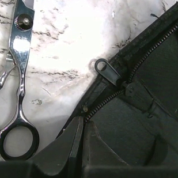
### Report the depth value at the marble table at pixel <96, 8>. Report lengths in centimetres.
About 15.2 cm

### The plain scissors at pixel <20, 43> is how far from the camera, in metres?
About 0.125 m

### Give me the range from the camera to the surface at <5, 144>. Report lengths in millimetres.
About 130 mm

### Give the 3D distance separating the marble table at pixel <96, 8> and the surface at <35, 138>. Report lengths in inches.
About 3.7 in

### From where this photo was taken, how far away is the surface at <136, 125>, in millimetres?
About 173 mm

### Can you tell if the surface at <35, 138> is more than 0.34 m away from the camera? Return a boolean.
False

